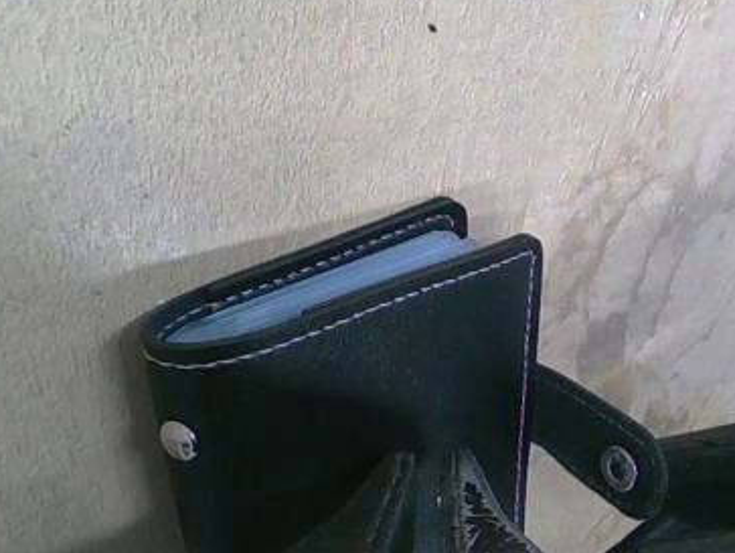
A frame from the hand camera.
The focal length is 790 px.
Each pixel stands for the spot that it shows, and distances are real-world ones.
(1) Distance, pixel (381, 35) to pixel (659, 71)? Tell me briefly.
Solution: Measured point to point, pixel (381, 35) and pixel (659, 71) are 93mm apart.
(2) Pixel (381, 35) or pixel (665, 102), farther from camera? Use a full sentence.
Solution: Given pixel (381, 35) and pixel (665, 102), the farther one from the lens is pixel (665, 102).
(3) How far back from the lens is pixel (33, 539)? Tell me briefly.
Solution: The camera is separated from pixel (33, 539) by 123mm.
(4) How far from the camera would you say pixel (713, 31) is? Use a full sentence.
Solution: Seen from the camera, pixel (713, 31) lies at a depth of 210mm.
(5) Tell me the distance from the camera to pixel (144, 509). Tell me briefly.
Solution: By my estimate, pixel (144, 509) is 134mm from the camera.
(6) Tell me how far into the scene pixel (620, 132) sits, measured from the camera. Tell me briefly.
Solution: The camera is separated from pixel (620, 132) by 194mm.
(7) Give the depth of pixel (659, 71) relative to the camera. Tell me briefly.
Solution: In camera coordinates, pixel (659, 71) has a depth of 198mm.
